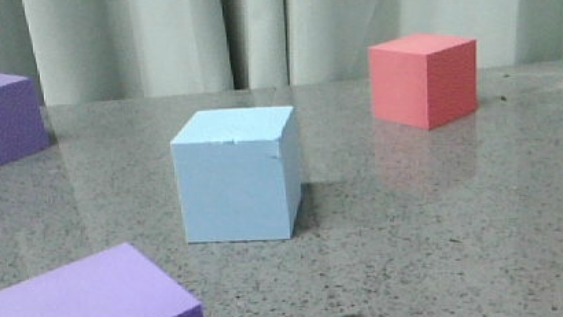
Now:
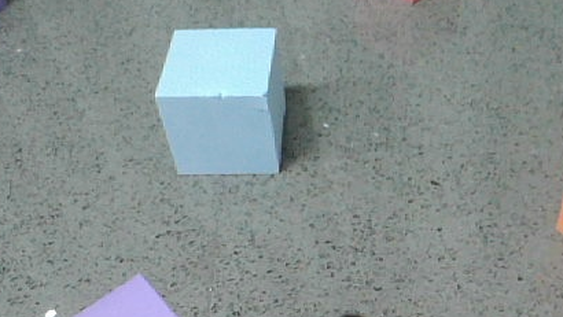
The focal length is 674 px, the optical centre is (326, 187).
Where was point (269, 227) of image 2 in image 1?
[276, 276]
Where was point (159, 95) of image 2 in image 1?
[176, 143]
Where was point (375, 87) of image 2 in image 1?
[392, 180]
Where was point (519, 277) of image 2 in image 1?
[553, 307]
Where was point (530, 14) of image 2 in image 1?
[543, 131]
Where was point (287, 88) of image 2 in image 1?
[304, 183]
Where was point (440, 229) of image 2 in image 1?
[461, 273]
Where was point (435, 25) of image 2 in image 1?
[451, 141]
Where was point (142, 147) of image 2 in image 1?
[154, 226]
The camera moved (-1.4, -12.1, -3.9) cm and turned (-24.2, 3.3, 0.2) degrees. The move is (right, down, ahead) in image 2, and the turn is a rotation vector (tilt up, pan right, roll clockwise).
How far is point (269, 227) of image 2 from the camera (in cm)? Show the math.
Same point in image 1: (276, 276)
Lens distortion: small
Corrected for the turn = (276, 276) rotated by (24.2, -3.3, -0.2) degrees = (234, -15)
Parallax in y = -15 - 227 = -242 px
Pixels from centre = -15 - 187 = -202 px
Depth = (focal length * move down - pixels from centre * move ahead) / parallax = (674 * (-12.1) - (-202) * (-3.9)) / (-242) = (-8155.4 - 787.8) / (-242) = -8943.2 / (-242) = 37.0 cm
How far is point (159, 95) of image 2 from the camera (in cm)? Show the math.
Same point in image 1: (176, 143)
Lens distortion: small
Corrected for the turn = (176, 143) rotated by (24.2, -3.3, -0.2) degrees = (111, -173)
Parallax in y = -173 - 95 = -268 px
Pixels from centre = -173 - 187 = -360 px
Depth = (focal length * move down - pixels from centre * move ahead) / parallax = (674 * (-12.1) - (-360) * (-3.9)) / (-268) = (-8155.4 - 1404) / (-268) = -9559.4 / (-268) = 35.7 cm
